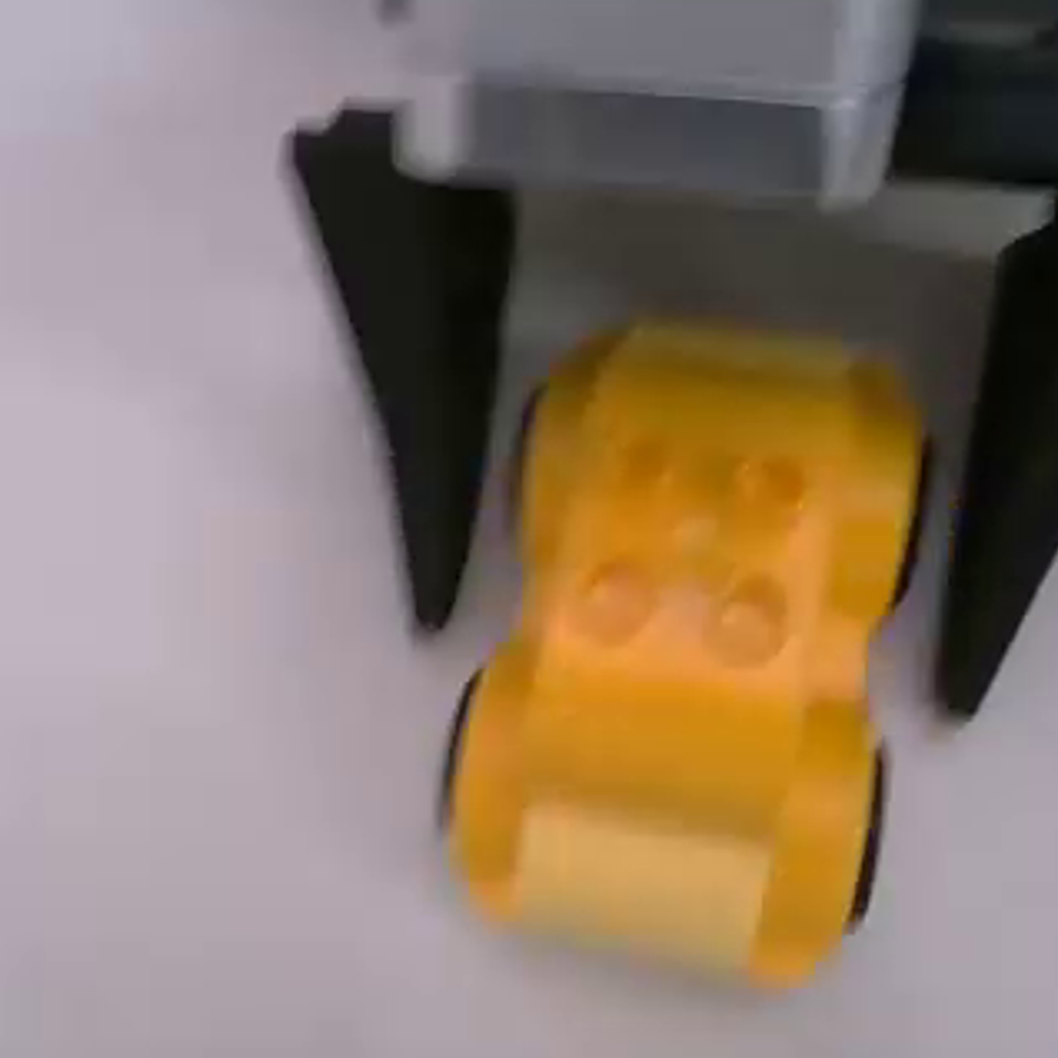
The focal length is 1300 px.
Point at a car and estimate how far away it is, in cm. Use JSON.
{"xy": [663, 760], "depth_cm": 16.5}
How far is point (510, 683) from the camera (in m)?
0.182
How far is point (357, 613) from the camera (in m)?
0.221
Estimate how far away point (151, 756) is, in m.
0.219
